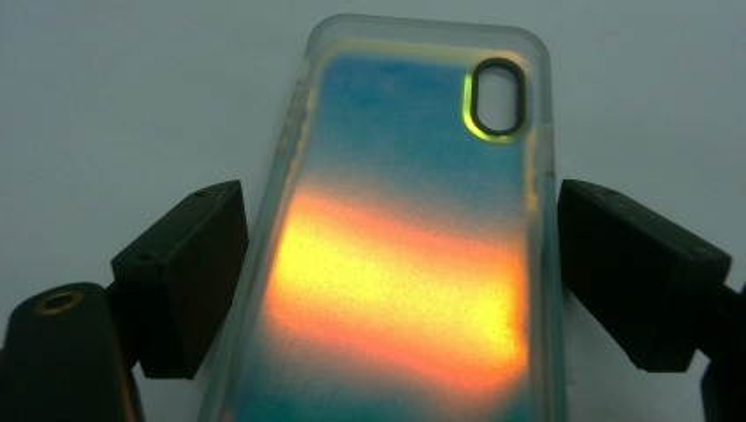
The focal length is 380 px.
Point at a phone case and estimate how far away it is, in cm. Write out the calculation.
Pixel: (394, 320)
Opposite edges: (259, 218), (553, 218)
Size in pixels = 553 - 259 = 294 px
True size: about 7.0 cm
Distance from the camera = focal length * true size / size in pixels = 380 * 7.0 / 294 = 9.0 cm
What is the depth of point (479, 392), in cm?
8.5
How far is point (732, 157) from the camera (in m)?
0.115
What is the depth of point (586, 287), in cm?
8.1
